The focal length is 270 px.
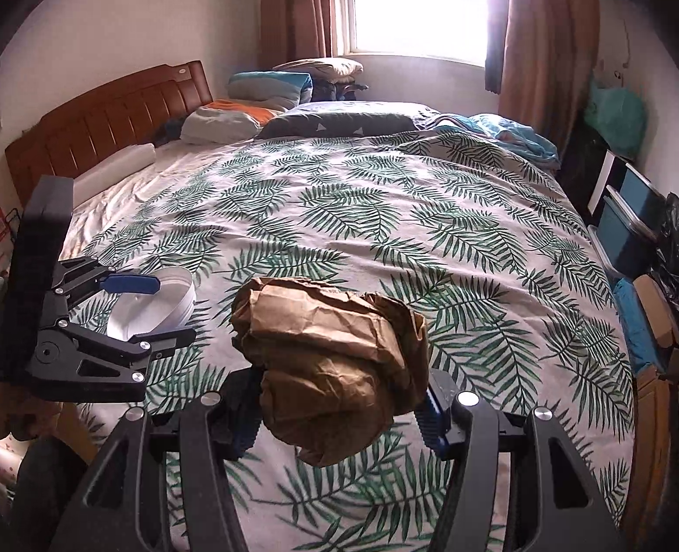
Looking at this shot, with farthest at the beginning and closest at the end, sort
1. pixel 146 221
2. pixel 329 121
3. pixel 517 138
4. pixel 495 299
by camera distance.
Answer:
1. pixel 329 121
2. pixel 517 138
3. pixel 146 221
4. pixel 495 299

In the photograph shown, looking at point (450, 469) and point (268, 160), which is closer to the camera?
point (450, 469)

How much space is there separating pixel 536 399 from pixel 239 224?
48.4 centimetres

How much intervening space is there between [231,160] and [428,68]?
1578 millimetres

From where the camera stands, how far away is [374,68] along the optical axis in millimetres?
1516

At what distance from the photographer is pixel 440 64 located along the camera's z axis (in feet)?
4.381

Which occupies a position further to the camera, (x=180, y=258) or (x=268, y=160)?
(x=268, y=160)

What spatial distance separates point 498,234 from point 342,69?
1.545m

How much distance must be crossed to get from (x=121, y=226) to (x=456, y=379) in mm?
742

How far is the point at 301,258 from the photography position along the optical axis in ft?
1.160

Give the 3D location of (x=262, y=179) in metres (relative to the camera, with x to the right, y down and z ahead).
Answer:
(-0.179, -0.226, 0.587)

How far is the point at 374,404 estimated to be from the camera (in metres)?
0.078

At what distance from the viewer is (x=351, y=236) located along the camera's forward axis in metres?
0.382

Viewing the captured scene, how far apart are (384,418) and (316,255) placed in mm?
283

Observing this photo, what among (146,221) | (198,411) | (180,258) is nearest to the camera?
(198,411)

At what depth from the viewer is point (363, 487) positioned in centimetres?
15.3

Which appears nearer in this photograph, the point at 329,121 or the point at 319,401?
the point at 319,401

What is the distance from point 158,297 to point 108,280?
52mm

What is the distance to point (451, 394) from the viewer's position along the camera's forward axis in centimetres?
8.0

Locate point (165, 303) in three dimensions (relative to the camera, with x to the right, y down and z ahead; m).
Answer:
(-0.149, 0.023, 0.196)

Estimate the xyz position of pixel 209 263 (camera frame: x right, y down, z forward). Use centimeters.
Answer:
(-18.9, -1.9, 35.9)

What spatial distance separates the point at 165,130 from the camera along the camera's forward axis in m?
1.236

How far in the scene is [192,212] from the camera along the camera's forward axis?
485 millimetres
